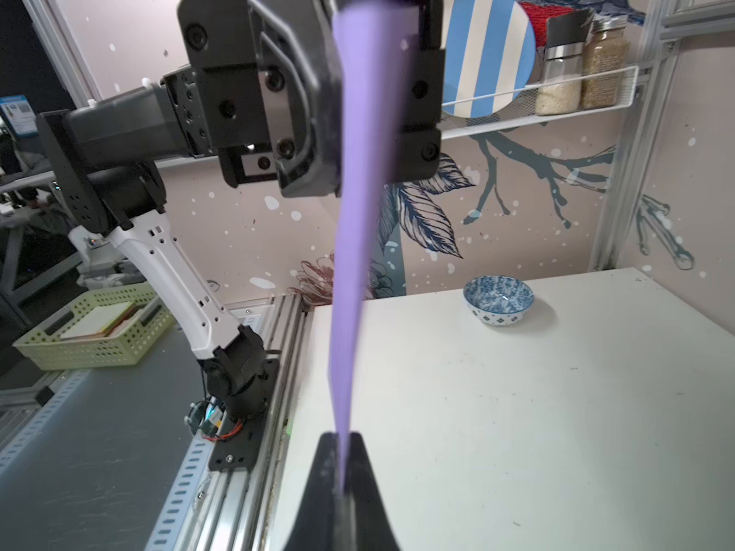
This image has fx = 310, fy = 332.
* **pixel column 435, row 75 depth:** 12.9 cm
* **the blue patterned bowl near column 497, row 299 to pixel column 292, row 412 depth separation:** 13.2 cm
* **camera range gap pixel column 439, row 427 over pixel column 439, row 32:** 33.3 cm
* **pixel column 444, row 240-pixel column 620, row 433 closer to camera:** pixel column 620, row 433
